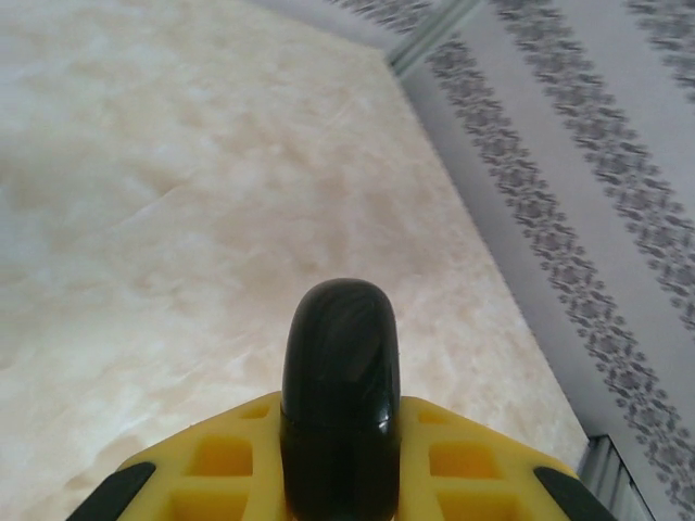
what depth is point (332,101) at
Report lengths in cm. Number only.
55.0
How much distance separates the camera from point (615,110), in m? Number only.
0.602
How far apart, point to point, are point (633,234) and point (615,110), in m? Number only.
0.181
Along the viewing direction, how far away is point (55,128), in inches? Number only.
11.2
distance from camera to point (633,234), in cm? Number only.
61.2
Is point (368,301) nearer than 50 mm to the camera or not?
Nope
